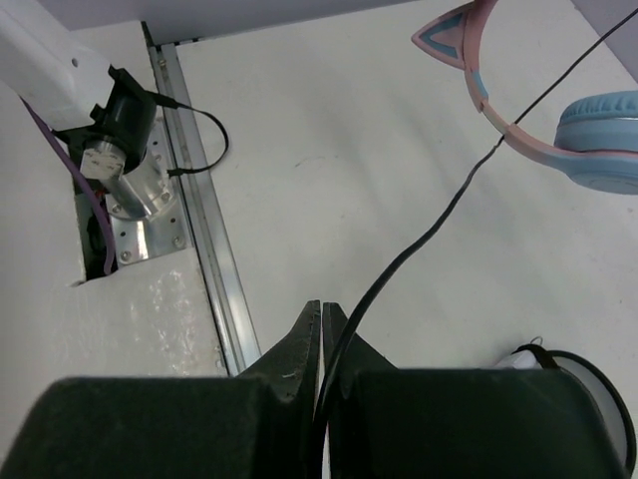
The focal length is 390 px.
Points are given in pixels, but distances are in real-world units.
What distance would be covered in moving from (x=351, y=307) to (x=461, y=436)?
433 millimetres

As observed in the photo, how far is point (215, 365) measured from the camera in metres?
0.420

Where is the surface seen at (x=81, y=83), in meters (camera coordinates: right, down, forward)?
(-0.197, -0.129, 0.315)

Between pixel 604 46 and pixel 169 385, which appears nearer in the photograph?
pixel 169 385

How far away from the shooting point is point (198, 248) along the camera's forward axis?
47.3cm

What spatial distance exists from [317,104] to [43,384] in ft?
1.566

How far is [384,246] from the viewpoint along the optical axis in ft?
1.611

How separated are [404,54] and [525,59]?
0.203 meters

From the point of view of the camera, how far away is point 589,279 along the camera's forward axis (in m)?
0.492

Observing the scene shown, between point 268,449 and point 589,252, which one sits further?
point 589,252

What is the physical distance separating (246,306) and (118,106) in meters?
0.241

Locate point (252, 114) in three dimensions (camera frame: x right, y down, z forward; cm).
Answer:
(-10.1, -18.1, 55.5)

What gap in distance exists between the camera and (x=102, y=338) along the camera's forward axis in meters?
0.421

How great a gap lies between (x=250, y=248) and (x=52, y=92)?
9.75 inches

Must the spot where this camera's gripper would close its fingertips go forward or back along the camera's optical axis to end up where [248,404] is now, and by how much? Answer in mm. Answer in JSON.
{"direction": "back", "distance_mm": 116}

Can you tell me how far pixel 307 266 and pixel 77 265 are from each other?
10.53 inches

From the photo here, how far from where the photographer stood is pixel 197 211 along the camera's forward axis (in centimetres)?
49.3

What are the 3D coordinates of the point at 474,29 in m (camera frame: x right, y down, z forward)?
(0.119, -0.168, 0.307)

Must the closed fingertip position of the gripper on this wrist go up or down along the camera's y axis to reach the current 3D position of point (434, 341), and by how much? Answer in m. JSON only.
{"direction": "down", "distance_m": 0.091}

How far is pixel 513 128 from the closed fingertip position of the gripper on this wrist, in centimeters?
25.3

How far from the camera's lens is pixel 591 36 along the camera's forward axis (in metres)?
0.665

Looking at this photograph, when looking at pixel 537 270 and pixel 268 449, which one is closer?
pixel 268 449

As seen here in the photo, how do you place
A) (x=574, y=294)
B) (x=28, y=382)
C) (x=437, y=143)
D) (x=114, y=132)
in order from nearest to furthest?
(x=114, y=132) < (x=28, y=382) < (x=574, y=294) < (x=437, y=143)

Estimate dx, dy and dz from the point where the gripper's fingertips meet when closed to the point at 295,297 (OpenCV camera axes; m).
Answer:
(-0.031, 0.041, 0.310)

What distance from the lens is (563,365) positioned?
1.427ft

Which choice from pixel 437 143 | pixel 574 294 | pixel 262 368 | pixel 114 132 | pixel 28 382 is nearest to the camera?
pixel 262 368

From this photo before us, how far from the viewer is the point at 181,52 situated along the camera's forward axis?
59.1 cm
